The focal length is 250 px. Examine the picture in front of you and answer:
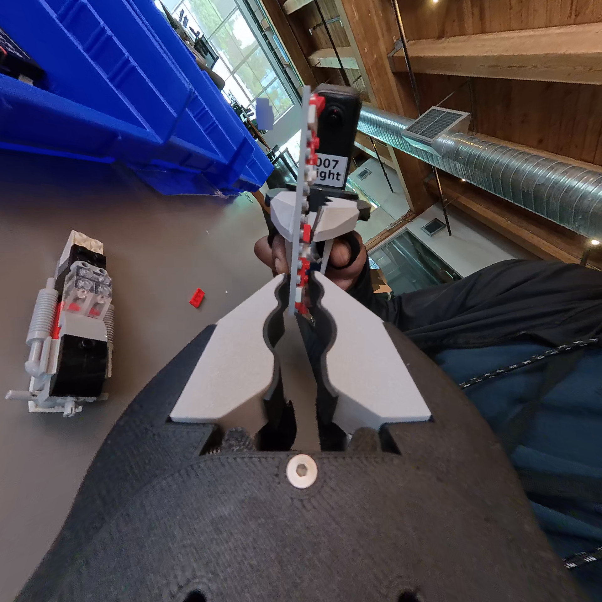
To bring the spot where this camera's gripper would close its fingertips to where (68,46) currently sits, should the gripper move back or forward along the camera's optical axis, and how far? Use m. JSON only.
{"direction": "forward", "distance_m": 0.051}

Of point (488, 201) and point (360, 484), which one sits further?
point (488, 201)

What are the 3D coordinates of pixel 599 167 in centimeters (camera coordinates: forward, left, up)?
(258.3, -305.8, 136.4)

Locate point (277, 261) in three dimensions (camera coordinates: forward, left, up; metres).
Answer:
(0.209, 0.019, 0.033)

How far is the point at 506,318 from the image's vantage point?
11.91 inches

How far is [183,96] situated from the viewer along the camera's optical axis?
0.223 metres

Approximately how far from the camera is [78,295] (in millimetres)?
118

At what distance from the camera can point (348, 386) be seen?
7.2cm

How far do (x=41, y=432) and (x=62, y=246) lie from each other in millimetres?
107

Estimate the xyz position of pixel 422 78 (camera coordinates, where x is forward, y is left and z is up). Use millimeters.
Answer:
(3760, -1804, 3316)

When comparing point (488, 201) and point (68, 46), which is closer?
point (68, 46)

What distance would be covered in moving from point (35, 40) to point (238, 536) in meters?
0.358

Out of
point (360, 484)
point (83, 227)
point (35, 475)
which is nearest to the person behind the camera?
point (360, 484)

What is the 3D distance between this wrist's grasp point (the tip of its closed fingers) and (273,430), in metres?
0.139

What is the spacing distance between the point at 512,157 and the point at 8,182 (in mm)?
3341

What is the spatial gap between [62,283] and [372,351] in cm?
15.9

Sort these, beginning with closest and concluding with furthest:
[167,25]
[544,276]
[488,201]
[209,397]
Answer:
[209,397], [544,276], [167,25], [488,201]

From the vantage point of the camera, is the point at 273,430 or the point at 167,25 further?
the point at 167,25

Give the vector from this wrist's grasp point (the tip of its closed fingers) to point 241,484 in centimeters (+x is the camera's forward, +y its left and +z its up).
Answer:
(-10.4, 1.2, -5.1)

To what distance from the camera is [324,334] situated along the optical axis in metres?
0.105

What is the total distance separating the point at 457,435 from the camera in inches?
2.36

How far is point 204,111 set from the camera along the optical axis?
398 mm

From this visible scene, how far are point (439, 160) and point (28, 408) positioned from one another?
4.052m

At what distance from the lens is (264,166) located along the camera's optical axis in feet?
2.046

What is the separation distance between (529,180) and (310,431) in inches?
119.84

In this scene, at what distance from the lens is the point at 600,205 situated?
71.94 inches

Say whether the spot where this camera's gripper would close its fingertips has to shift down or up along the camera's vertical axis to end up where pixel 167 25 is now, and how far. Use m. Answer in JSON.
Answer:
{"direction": "up", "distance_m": 0.383}
